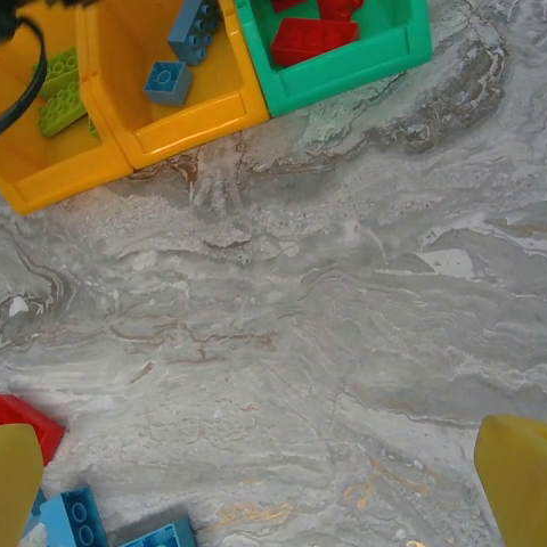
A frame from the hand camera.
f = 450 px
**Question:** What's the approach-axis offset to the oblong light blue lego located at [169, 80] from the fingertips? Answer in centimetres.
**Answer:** 35.1 cm

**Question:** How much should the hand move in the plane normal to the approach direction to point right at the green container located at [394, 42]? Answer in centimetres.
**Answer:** right: 9.9 cm and up: 8.7 cm

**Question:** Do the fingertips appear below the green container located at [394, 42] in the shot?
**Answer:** yes

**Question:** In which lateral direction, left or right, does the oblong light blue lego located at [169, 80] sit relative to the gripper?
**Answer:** left

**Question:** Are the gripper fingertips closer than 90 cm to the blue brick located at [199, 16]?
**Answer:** yes

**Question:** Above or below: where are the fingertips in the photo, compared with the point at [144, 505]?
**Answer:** above

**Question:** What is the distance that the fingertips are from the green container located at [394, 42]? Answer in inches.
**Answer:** 12.1 in

